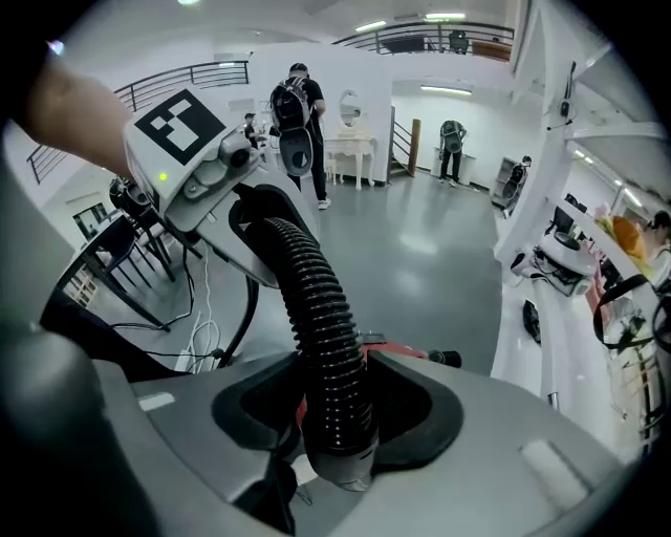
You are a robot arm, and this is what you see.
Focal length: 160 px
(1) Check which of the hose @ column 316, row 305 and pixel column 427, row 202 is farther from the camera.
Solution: The farther one is pixel column 427, row 202.
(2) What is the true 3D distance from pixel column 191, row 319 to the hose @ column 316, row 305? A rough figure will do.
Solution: roughly 47 in
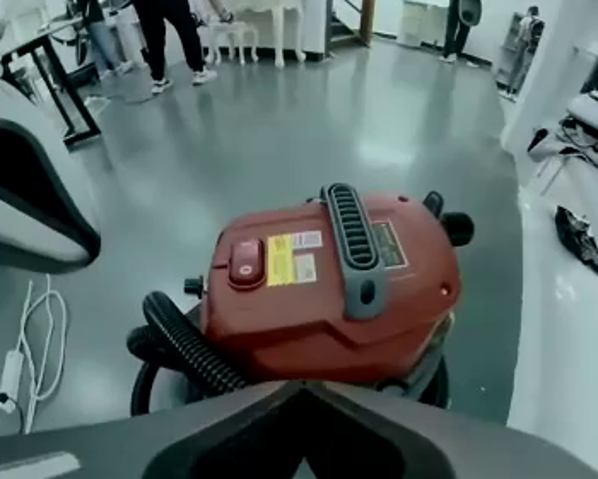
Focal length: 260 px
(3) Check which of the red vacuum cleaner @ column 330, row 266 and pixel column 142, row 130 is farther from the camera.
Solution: The farther one is pixel column 142, row 130.
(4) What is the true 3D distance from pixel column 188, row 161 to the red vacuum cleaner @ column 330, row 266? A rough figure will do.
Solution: roughly 46 in
